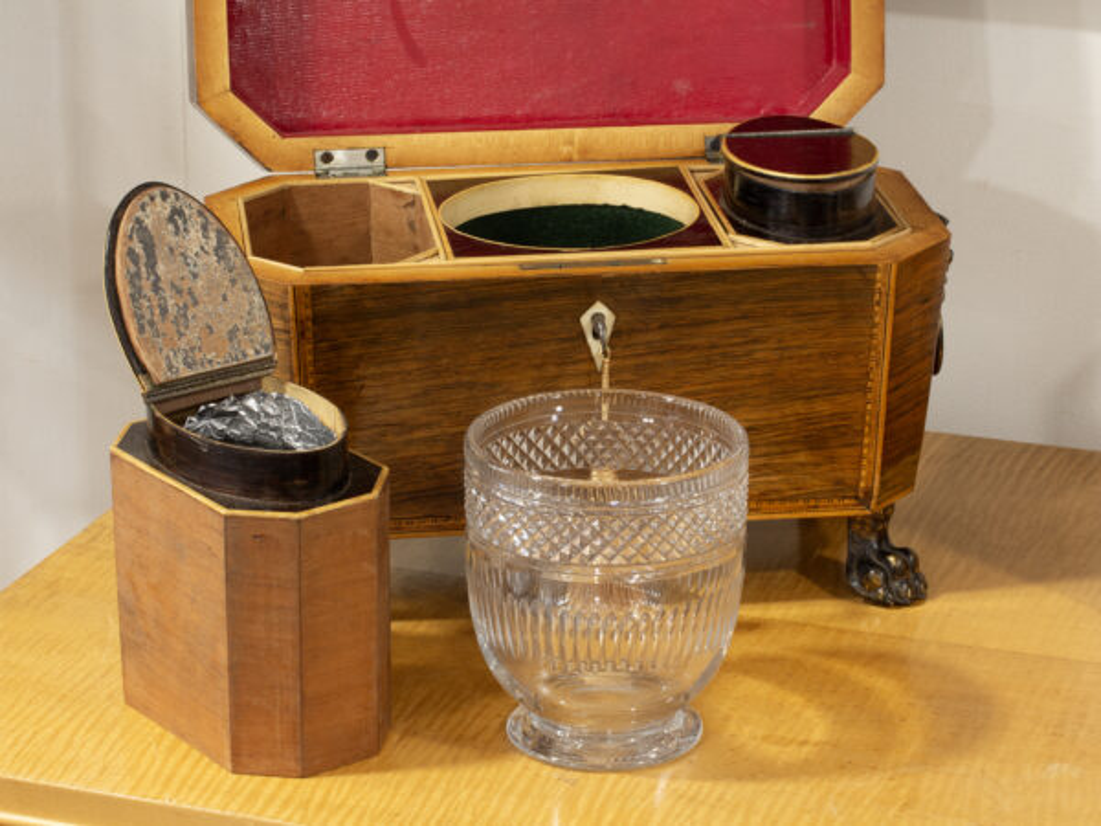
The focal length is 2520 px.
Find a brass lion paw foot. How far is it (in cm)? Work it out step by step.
Pixel: (881, 564)
Edges: (854, 516), (907, 604)
Span in pixels = √((907 - 854)² + (604 - 516)²) = 103 px
True span ≈ 3.8 cm
Depth = focal length × true span / span in pixels = 2520 × 3.8 / 103 = 93.0 cm
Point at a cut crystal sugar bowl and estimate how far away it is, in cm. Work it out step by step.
Pixel: (606, 566)
Edges: (602, 768), (606, 393)
Span in pixels = √((606 - 602)² + (768 - 393)²) = 375 px
True span ≈ 12.2 cm
Depth = focal length × true span / span in pixels = 2520 × 12.2 / 375 = 82.0 cm
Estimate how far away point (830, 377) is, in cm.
90.4
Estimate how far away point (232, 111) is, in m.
0.974
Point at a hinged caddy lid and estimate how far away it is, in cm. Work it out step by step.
Pixel: (182, 296)
Edges: (136, 188), (222, 386)
Span in pixels = √((222 - 136)² + (386 - 188)²) = 216 px
True span ≈ 7.2 cm
Depth = focal length × true span / span in pixels = 2520 × 7.2 / 216 = 84.0 cm
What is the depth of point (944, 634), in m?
0.919
